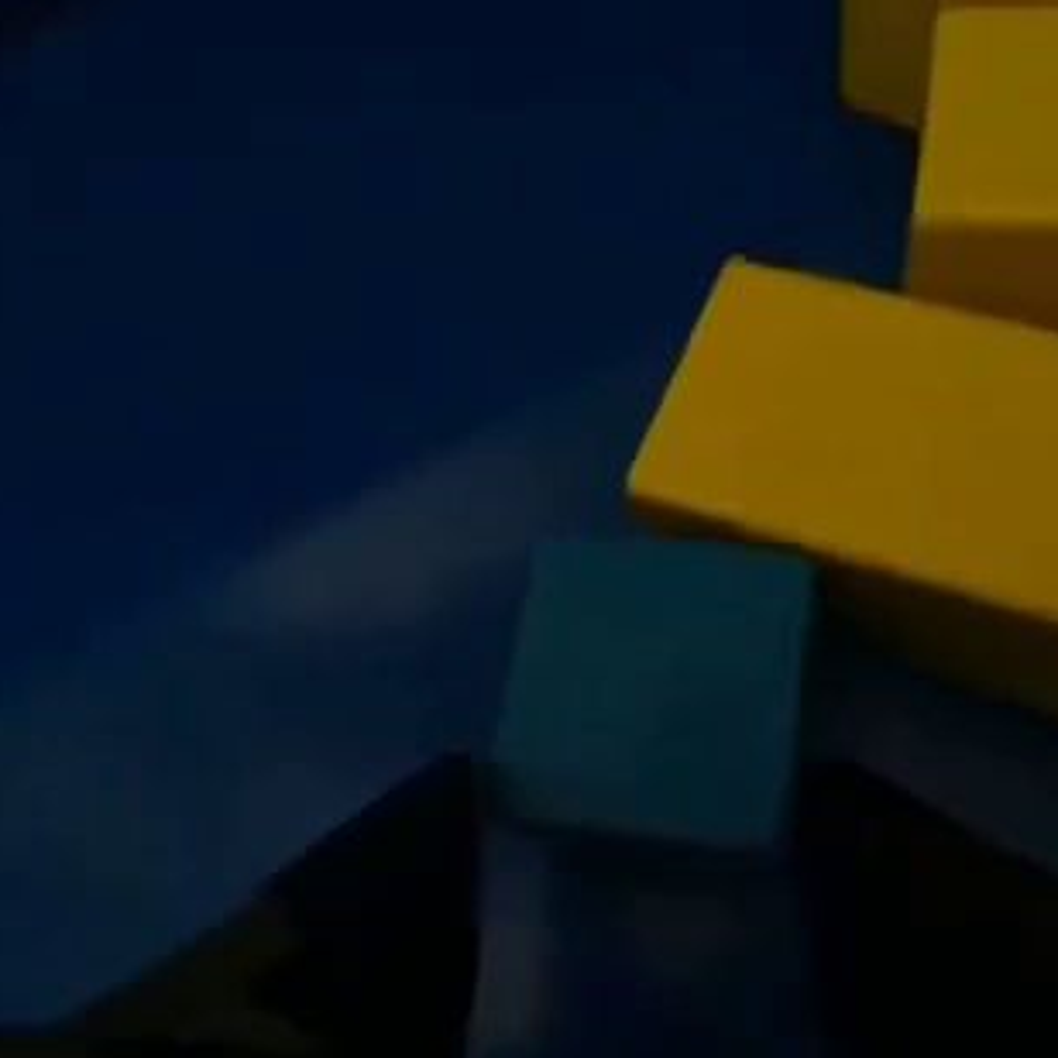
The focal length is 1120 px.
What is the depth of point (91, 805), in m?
0.14
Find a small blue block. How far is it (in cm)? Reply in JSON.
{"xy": [654, 692], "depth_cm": 10.5}
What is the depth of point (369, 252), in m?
0.16
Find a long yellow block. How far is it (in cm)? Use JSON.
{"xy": [973, 492], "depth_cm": 9.7}
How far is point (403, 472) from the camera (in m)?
0.15
